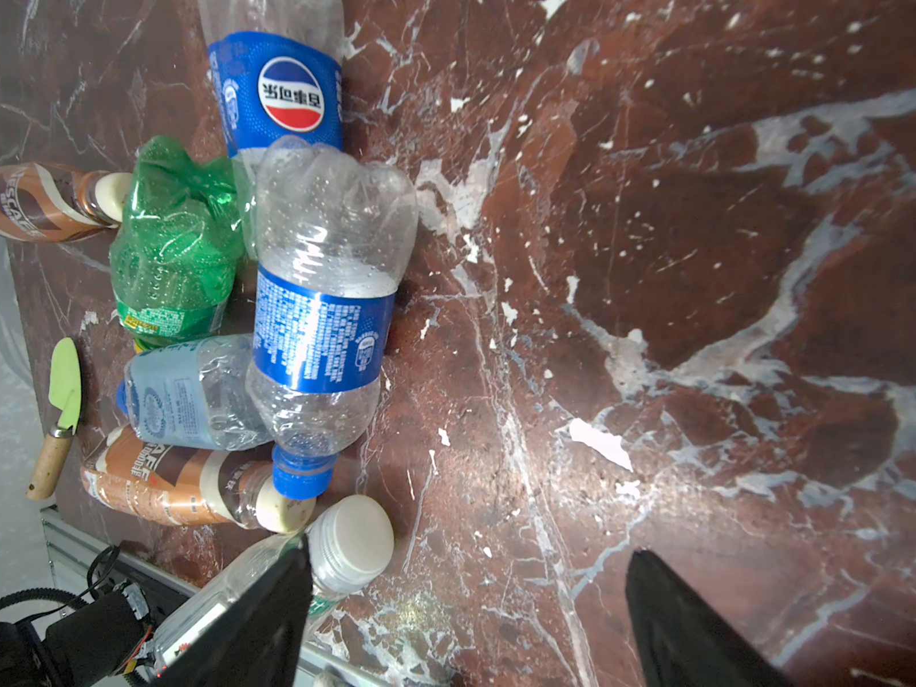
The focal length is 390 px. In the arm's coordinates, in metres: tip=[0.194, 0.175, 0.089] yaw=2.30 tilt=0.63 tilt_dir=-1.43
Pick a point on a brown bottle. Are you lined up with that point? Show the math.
Brown bottle: pixel (37, 201)
Going straight down, the gripper lands at: (559, 449)
Offset right in the picture ~ -0.377 m
Offset up in the picture ~ 0.126 m
Picture right, in the arm's axes = (cos(yaw), sin(yaw)) = (cos(2.30), sin(2.30)) = (-0.666, 0.746)
Picture up, in the arm's axes = (-sin(yaw), cos(yaw)) = (-0.746, -0.666)
Move = offset right * picture right + offset up * picture up = -0.377 * (-0.666, 0.746) + 0.126 * (-0.746, -0.666) = (0.157, -0.365) m
New position = tip + move = (0.194, 0.175) + (0.157, -0.365) = (0.351, -0.190) m
Distance to move = sqrt(0.157**2 + (-0.365)**2) = 0.397 m
Lined up (within 0.02 m)? 0.397 >= 0.02, so no
